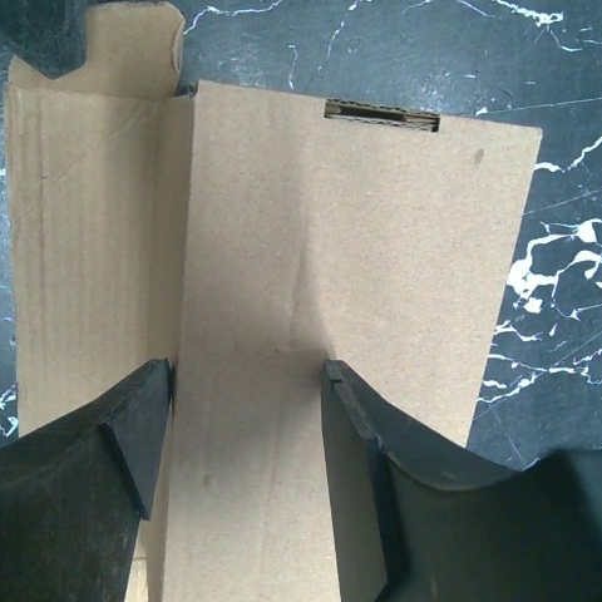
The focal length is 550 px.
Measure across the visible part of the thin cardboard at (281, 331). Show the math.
True size ≈ 15.0 cm
Edge pixels: (13, 266), (478, 380)
Size in the image = √((478 - 13)² + (380 - 266)²) = 479 px
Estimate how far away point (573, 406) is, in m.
0.23
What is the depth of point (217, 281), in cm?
13.7
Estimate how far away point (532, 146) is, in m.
0.14
